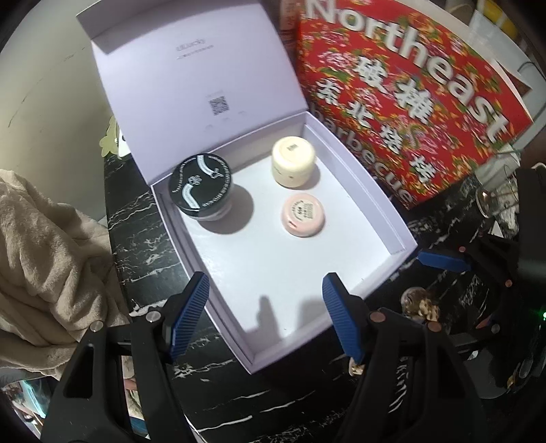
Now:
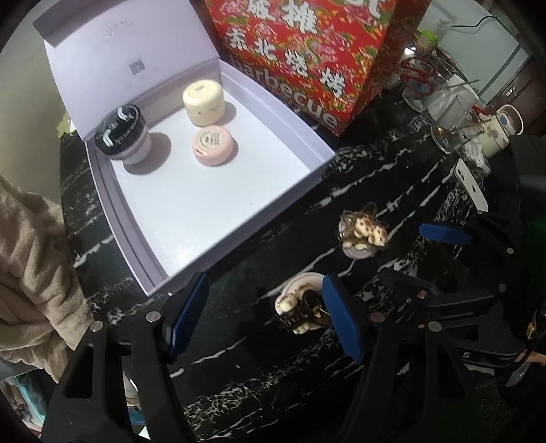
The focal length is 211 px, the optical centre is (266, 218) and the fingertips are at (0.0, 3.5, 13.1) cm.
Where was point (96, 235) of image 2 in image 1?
[161, 288]
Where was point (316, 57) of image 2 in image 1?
[415, 143]
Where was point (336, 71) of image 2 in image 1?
[430, 162]
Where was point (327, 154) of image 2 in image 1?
[409, 242]
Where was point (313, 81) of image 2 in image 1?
[402, 160]
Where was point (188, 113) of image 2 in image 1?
[274, 171]
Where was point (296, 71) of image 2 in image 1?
[387, 145]
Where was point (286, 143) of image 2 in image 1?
[368, 218]
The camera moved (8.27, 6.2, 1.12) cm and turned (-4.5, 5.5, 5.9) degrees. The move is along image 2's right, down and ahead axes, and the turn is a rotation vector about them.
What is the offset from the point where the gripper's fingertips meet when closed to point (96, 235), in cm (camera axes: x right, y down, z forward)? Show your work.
In image 1: (161, 288)
Lens distortion: too large to triangulate
Depth by eye ~ 20.9 cm
Right of the camera ~ -22.4 cm
Down from the camera ~ 2.2 cm
Offset = (right, down, depth) - fingertips = (-22.4, 2.2, 20.9) - (0.0, 3.5, 13.1) = (-22.4, -1.3, 7.8) cm
Would the fingertips close on that exact spot? no
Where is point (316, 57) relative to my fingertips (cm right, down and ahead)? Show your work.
In image 1: (415, 143)
Lens distortion: too large to triangulate
Depth by eye ~ 17.4 cm
Right of the camera ~ 5.4 cm
Down from the camera ~ -17.5 cm
Offset = (right, down, depth) - fingertips = (5.4, -17.5, 17.4) - (0.0, 3.5, 13.1) = (5.4, -21.0, 4.3) cm
Would the fingertips close on that exact spot? no
